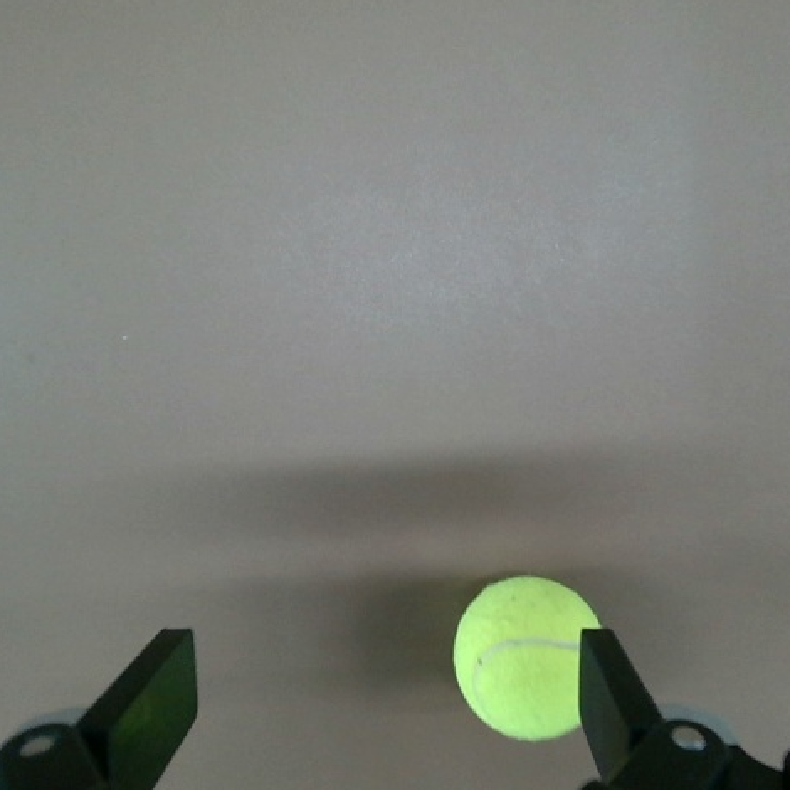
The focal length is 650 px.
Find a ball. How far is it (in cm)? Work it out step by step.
Position in the image: (520, 629)
Edge pixels: (506, 734), (538, 576)
Size in pixels = √((538 - 506)² + (734 - 576)²) = 161 px
Actual size ≈ 6.5 cm
Depth = focal length · actual size / size in pixels = 650 · 6.5 / 161 = 26.2 cm
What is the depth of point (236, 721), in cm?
31.4
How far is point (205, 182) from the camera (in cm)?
29.8
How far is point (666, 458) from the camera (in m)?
0.30
